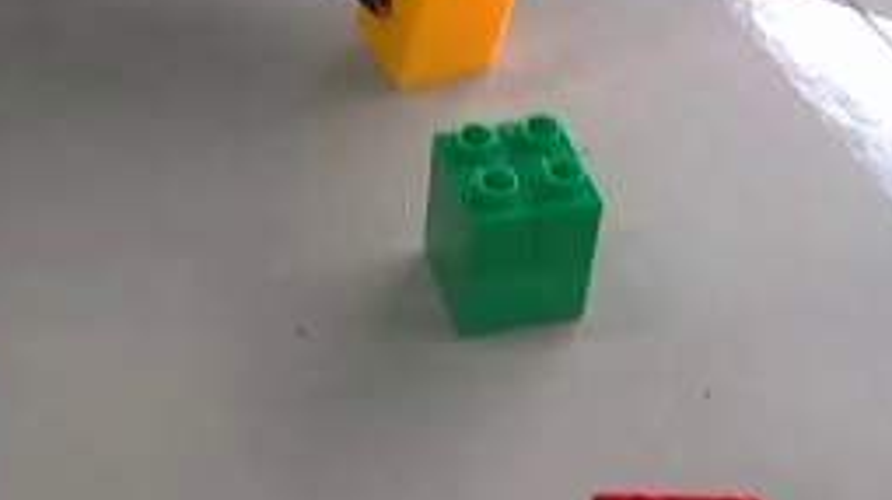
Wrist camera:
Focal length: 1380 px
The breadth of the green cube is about 0.04 m.
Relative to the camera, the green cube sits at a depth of 0.30 m.
